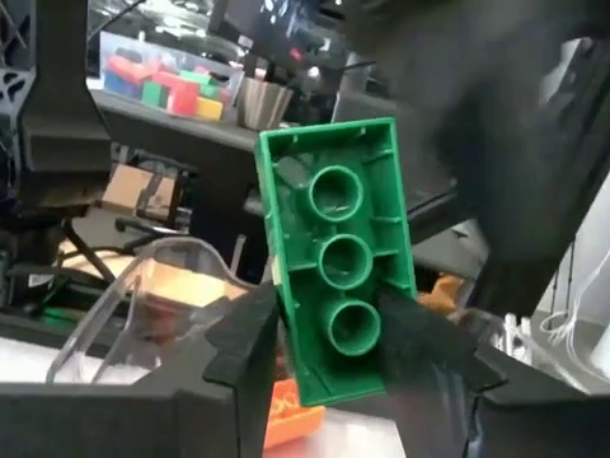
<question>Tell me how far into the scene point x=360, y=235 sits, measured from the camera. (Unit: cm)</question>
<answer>10.6</answer>
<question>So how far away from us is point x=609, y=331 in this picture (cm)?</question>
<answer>271.6</answer>
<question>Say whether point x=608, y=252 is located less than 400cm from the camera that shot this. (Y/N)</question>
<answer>Y</answer>
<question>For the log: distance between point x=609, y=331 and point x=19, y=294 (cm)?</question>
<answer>329.4</answer>
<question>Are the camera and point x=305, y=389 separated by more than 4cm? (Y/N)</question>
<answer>Y</answer>
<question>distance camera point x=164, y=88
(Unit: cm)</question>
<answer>55.0</answer>
